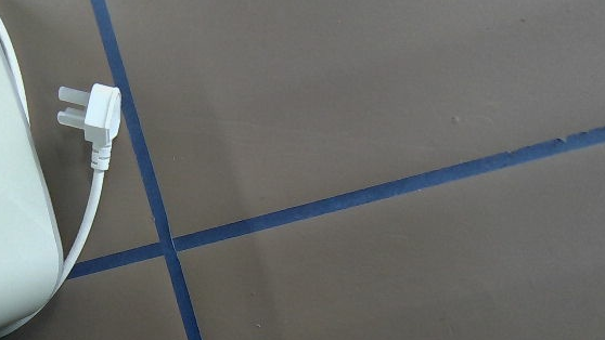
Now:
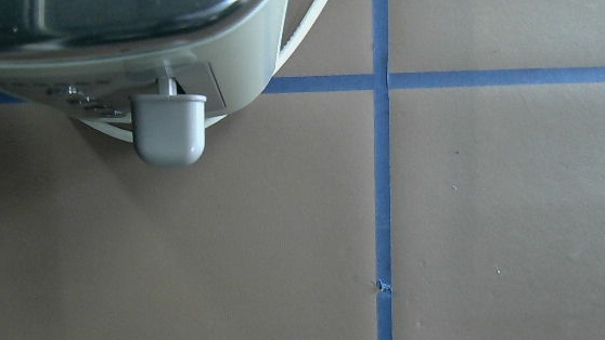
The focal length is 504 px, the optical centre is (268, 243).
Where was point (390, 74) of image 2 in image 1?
[174, 238]
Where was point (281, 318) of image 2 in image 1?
out of view
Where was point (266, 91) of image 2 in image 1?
[71, 277]
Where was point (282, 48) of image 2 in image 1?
[76, 239]
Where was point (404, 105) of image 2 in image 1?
[194, 262]
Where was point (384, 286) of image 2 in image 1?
out of view
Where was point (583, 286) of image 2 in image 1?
out of view
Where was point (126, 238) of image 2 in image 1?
out of view
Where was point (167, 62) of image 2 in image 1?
out of view
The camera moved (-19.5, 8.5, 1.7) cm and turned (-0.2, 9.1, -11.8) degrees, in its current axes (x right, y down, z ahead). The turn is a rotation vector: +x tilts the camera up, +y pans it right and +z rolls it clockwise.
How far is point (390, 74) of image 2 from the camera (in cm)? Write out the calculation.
In image 1: (174, 238)
Lens distortion: small
Corrected for the turn = (174, 238) rotated by (0.2, -9.1, 11.8) degrees = (92, 208)
Shift in x = 92 - 390 = -298 px
Pixels from centre = 92 - 268 = -176 px
Depth = (focal length × move right - pixels from centre × move ahead) / shift = (504 × (-19.5) - (-176) × 1.7) / (-298) = (-9828 - (-299.2)) / (-298) = -9528.8 / (-298) = 32.0 cm
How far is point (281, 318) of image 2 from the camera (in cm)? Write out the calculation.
In image 1: out of view, so can't triangulate
Estimated depth ≈ 33.7 cm
